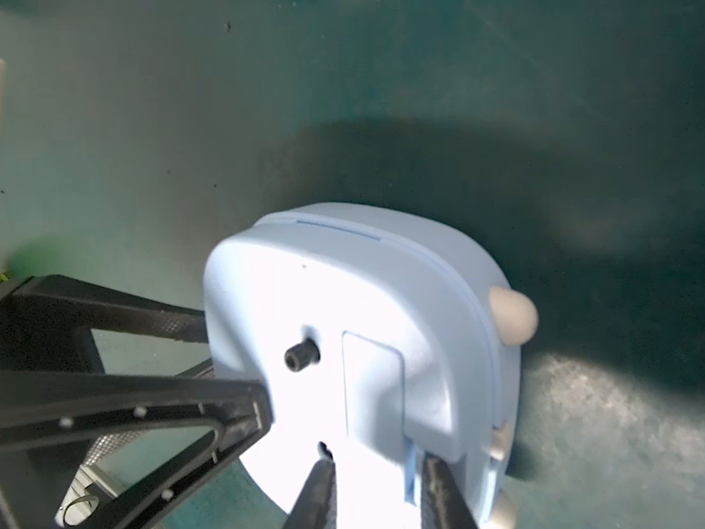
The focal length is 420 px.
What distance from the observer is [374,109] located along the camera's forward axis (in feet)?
0.401

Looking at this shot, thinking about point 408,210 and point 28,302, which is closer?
point 408,210

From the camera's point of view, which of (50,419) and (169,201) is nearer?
(50,419)

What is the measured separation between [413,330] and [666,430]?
0.065 m

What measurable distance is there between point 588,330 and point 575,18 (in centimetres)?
6.7

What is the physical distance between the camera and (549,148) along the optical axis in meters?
0.096

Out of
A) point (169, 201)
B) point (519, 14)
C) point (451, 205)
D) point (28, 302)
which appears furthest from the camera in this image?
point (169, 201)

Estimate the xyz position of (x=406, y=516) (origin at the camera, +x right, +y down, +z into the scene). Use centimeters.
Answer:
(1.4, 5.9, 11.0)

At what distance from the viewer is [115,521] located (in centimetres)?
12.2

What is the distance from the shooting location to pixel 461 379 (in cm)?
9.4

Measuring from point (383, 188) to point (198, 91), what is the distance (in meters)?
0.094

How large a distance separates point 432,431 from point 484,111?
0.072 meters

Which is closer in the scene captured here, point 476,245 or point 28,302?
point 476,245

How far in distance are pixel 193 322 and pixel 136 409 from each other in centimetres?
4.8

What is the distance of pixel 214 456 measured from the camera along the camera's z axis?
5.12 inches

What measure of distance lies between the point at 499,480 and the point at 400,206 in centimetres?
7.4

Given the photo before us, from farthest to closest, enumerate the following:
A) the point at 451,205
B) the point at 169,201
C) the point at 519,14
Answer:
the point at 169,201
the point at 451,205
the point at 519,14

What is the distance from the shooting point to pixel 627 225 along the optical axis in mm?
91

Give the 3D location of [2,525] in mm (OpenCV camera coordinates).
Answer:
(-85, 59, 109)

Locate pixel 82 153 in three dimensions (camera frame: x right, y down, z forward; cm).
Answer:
(-16.3, -6.3, 25.9)

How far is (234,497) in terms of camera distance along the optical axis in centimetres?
26.7

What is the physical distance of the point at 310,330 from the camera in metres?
0.113

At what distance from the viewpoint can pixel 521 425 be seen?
123 millimetres
